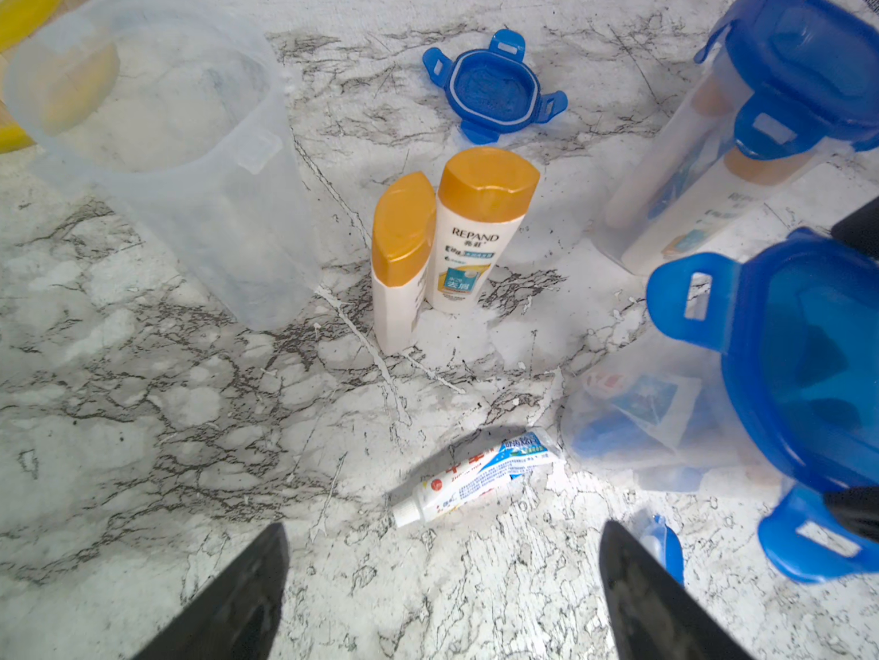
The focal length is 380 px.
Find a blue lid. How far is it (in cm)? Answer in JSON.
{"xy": [822, 70], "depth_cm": 16.8}
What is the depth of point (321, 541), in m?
0.204
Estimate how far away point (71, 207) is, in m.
0.242
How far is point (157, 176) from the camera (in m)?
0.119
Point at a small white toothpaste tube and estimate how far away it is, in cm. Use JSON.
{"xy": [490, 469], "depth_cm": 21.8}
